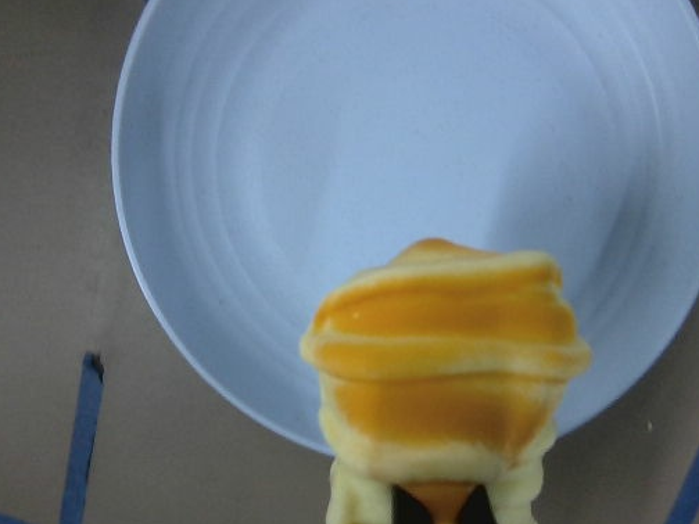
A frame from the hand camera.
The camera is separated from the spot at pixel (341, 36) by 8.9 inches.
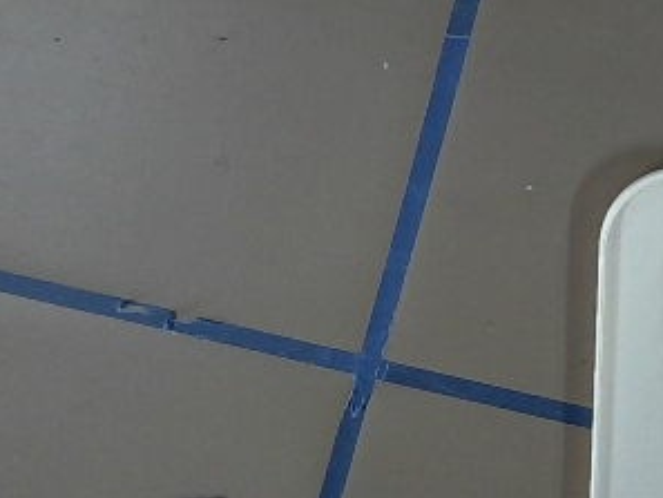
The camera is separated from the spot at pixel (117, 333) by 18.7 inches.
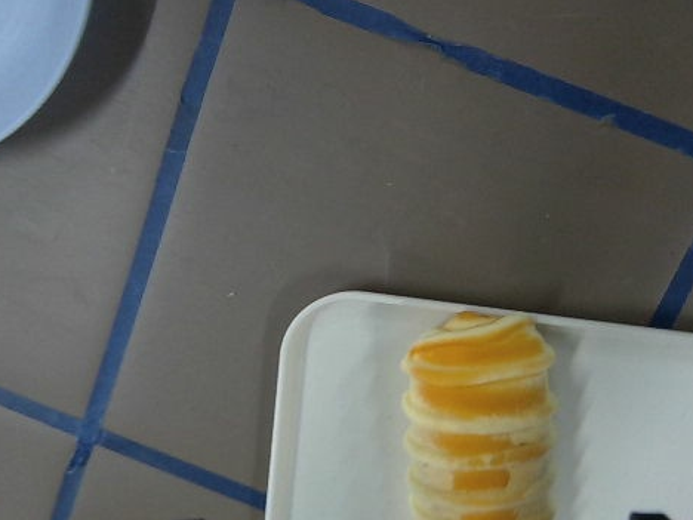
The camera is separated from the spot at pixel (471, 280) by 12.4 inches.
